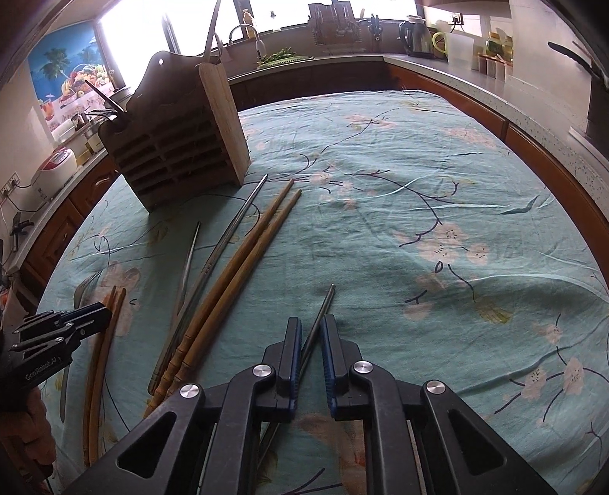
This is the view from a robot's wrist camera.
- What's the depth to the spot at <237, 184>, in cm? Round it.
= 24
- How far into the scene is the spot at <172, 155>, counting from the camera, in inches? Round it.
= 8
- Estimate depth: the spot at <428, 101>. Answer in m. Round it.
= 0.36
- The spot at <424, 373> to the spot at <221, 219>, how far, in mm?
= 197
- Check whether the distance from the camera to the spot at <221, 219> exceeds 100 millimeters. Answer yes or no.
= yes
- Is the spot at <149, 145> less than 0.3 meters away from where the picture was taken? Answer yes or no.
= yes
